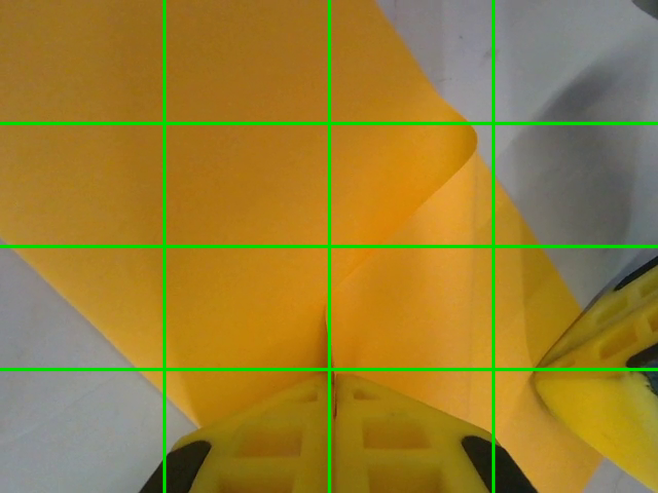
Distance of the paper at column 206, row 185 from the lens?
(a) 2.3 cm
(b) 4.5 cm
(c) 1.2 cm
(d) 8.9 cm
(d)

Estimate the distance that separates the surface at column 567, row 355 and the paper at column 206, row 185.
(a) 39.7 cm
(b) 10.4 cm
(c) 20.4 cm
(b)

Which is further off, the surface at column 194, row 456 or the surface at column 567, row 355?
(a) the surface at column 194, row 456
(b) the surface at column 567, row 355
(b)

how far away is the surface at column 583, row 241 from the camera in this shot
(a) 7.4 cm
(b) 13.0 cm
(b)

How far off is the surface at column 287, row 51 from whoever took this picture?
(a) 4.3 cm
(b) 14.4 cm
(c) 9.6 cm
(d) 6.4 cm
(c)

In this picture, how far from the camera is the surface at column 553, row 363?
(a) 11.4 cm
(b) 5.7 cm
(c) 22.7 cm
(a)

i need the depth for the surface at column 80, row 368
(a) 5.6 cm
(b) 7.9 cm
(b)

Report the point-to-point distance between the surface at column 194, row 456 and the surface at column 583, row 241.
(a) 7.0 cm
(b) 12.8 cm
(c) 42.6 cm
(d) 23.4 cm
(b)

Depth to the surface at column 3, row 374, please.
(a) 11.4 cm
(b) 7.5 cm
(b)

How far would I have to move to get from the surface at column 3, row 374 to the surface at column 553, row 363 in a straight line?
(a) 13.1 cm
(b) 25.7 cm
(a)

